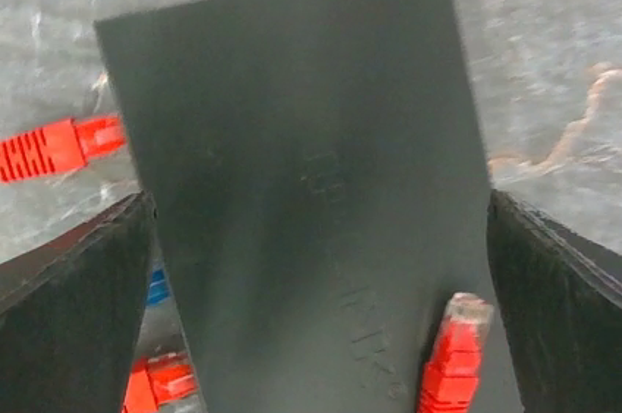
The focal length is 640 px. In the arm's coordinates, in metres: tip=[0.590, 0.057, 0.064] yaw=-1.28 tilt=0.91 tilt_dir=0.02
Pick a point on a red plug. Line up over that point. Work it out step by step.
Red plug: pixel (451, 371)
Spot straight below the gripper: (291, 193)
Error right in the picture ≈ 0.045 m
Error up in the picture ≈ -0.051 m
Picture right, in the arm's axes = (cos(yaw), sin(yaw)) = (cos(-1.28), sin(-1.28)) = (0.287, -0.958)
Picture up, in the arm's axes = (-sin(yaw), cos(yaw)) = (0.958, 0.287)
Move = error right · picture right + error up · picture up = 0.045 · (0.287, -0.958) + (-0.051) · (0.958, 0.287) = (-0.036, -0.058) m
Goal = tip + move = (0.590, 0.057) + (-0.036, -0.058) = (0.554, -0.001) m
Length of the move = √((-0.036)² + (-0.058)²) = 0.068 m
Lined up to begin with (within 0.02 m)? 0.068 ≥ 0.02, so no
